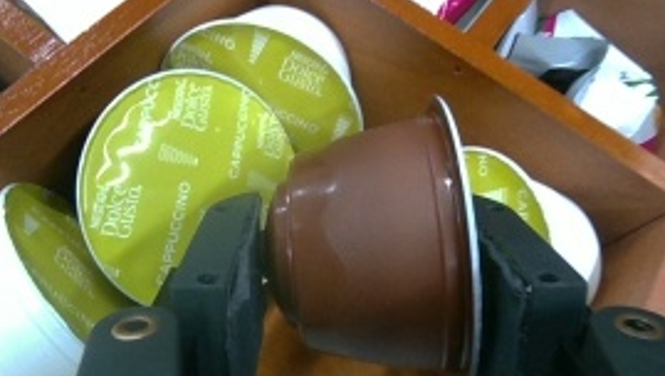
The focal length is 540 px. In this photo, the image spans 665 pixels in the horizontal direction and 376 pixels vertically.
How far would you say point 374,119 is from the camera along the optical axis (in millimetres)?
161

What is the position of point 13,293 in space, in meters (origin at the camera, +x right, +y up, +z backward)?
(-0.054, -0.018, -0.087)

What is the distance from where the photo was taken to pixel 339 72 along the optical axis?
4.92 inches

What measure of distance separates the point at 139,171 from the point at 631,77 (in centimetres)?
14.1

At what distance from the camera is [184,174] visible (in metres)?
0.114

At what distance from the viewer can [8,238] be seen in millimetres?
88

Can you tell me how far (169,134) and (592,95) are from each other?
0.115m

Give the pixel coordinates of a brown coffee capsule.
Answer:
(367,241)

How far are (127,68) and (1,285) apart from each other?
0.054 meters

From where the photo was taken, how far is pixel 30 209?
0.103 meters

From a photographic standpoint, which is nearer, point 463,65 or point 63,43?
point 63,43

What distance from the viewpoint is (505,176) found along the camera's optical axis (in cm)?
12.1

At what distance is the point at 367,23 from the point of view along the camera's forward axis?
0.138 meters

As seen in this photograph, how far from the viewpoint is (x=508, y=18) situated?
13.9 cm

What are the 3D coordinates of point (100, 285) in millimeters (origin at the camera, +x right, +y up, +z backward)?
(-49, -20, -109)

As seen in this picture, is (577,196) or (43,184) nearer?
(43,184)

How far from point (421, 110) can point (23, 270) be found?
0.103 m
